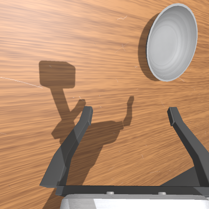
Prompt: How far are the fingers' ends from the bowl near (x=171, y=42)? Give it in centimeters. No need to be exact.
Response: 17 centimeters

